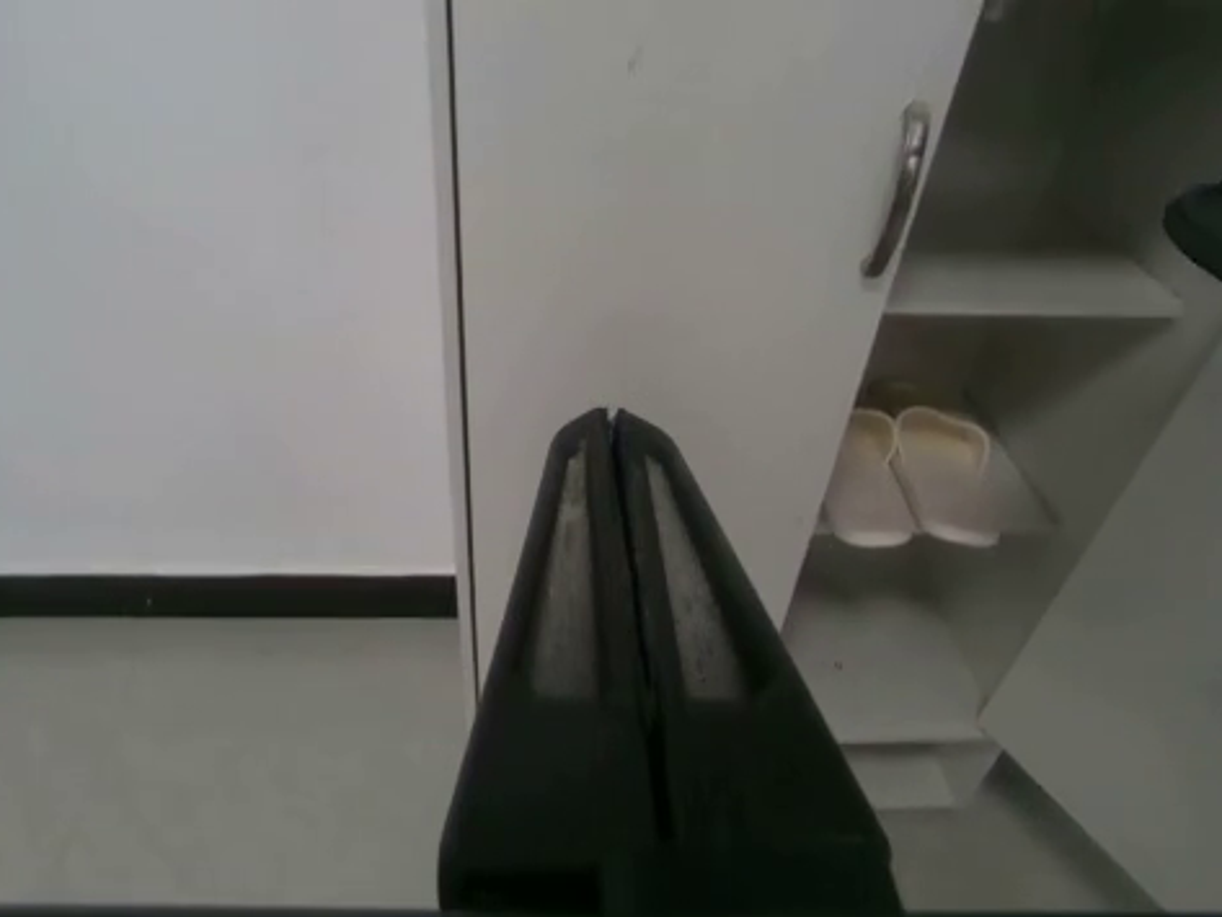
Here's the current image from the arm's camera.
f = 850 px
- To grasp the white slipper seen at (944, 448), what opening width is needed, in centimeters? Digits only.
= 6.3
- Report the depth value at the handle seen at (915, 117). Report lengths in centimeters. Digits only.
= 33.9
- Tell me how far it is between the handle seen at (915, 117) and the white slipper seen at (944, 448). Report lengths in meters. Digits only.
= 0.346
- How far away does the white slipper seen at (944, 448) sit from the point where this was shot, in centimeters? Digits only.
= 62.7
